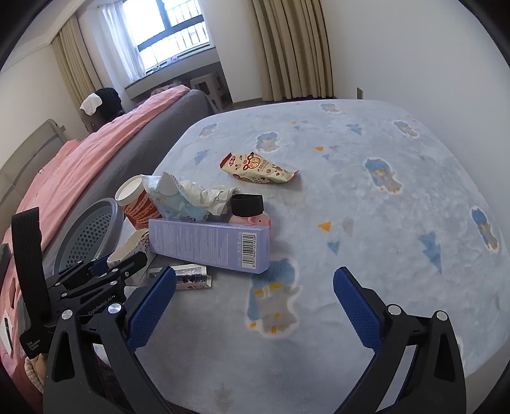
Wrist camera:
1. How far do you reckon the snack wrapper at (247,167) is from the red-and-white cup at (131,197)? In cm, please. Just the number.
17.6
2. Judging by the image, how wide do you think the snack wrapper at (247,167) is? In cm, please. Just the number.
4.0
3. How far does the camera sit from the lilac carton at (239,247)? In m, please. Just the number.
0.183
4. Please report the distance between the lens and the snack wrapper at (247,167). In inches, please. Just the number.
11.6
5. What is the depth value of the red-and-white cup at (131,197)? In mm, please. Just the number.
225
